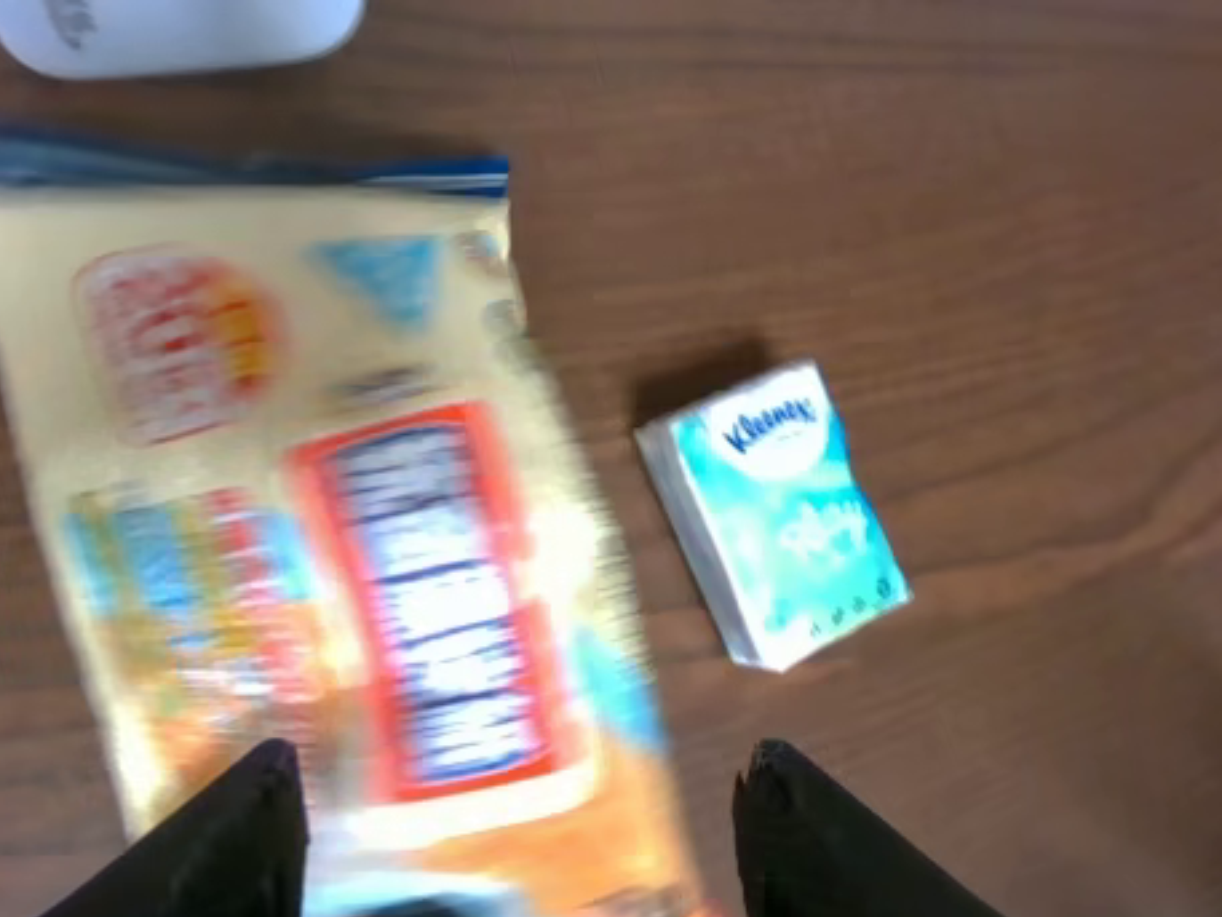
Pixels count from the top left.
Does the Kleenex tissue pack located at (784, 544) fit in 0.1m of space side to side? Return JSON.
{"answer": true}

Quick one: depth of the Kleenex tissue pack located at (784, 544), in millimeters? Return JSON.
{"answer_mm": 229}

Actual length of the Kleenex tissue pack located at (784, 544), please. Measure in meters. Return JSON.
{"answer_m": 0.072}

